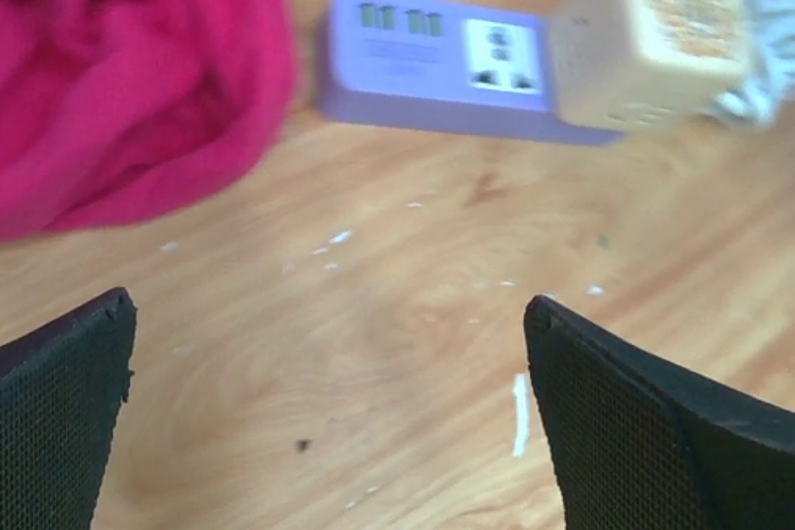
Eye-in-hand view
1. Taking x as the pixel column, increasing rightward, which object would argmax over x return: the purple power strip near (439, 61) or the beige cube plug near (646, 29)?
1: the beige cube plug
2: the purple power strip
1
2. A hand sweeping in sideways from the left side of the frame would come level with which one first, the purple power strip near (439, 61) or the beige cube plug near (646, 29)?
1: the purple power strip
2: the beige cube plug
1
